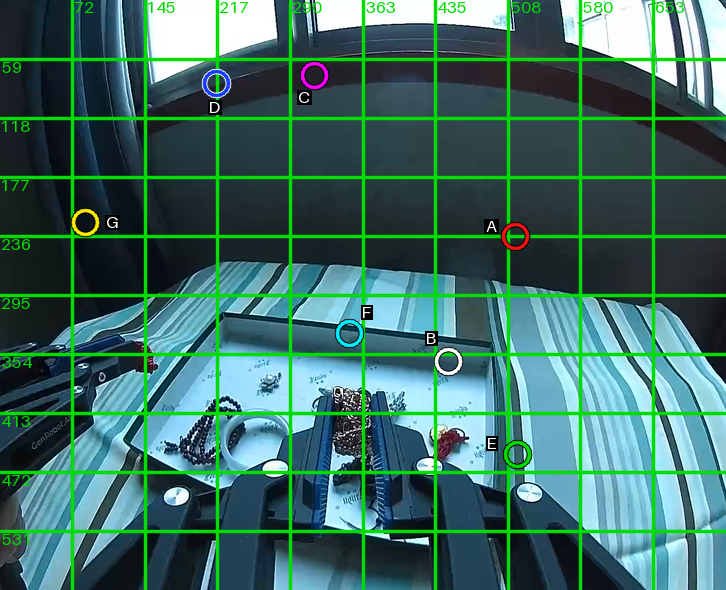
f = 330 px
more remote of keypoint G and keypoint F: keypoint G
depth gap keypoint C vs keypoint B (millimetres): 240
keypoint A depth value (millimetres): 692
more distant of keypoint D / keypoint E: keypoint D
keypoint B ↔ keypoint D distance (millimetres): 797
